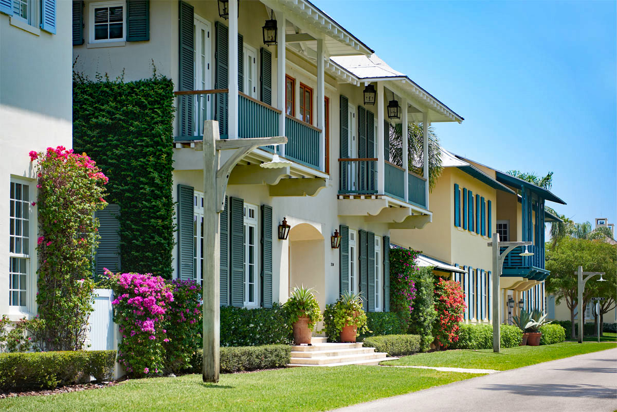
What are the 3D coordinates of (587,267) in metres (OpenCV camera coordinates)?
(17.42, 3.84, 53.25)

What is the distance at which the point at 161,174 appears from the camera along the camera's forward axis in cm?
1506

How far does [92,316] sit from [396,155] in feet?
63.0

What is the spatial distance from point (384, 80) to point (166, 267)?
9.73 m

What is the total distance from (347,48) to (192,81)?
5.24m

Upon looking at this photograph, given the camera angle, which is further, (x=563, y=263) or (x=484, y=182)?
(x=563, y=263)

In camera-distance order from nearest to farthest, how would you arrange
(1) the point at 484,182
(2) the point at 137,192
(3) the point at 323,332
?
(2) the point at 137,192 < (3) the point at 323,332 < (1) the point at 484,182

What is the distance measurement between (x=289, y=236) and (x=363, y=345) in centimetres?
341

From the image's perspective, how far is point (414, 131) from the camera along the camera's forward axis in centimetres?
3158

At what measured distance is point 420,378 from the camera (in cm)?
1608

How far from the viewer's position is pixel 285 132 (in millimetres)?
17562

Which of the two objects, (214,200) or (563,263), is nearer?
(214,200)

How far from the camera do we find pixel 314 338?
830 inches

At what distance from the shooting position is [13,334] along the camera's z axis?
11805mm

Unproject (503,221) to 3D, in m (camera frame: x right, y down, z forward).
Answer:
(9.73, 0.78, 42.66)

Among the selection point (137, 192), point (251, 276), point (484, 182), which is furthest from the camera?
point (484, 182)

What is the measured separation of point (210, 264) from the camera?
13039 mm

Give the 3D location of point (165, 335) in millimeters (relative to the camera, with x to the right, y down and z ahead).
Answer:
(-2385, 2145, 14203)

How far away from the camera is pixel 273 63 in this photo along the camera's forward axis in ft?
64.2

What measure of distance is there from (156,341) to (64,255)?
2325mm

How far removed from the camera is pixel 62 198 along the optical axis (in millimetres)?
12617

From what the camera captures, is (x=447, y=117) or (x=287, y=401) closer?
(x=287, y=401)

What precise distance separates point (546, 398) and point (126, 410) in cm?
664
